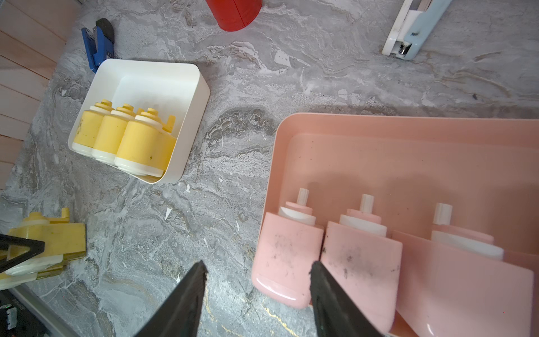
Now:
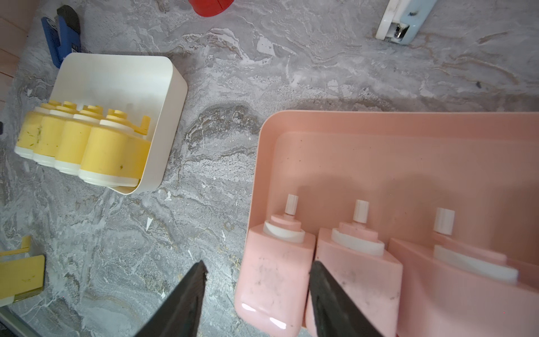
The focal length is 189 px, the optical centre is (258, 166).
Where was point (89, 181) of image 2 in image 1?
[123, 168]
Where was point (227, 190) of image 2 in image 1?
[243, 184]
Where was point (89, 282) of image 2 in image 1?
[108, 267]
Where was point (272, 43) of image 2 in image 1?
[288, 56]
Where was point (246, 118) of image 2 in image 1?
[262, 121]
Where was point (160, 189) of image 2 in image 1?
[180, 182]
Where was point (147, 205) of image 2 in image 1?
[167, 197]
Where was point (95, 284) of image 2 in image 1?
[114, 268]
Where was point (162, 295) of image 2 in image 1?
[177, 280]
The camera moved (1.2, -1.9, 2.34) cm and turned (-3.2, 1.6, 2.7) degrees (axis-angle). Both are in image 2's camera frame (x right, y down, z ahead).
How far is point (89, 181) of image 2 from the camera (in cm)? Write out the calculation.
Match in image 1: (123, 168)
Lens distortion: small
With the camera's turn undone = (123, 168) rotated by (3.2, -1.6, -2.7) degrees = (115, 164)
Parallax in x = 115 − 89 = 26 px
Pixels from centre = 115 − 258 = -143 px
Depth = (focal length × move right − pixels from centre × move ahead) ÷ parallax = (189 × 1.2 − (-143) × 2.34) ÷ 26 = (226.8 − (-334.62)) ÷ 26 = 561.42 ÷ 26 = 21.6 cm
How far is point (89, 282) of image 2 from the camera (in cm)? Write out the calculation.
Match in image 1: (108, 267)
Lens distortion: small, but non-square pixels can throw off triangulation
Estimated depth ≈ 29.9 cm
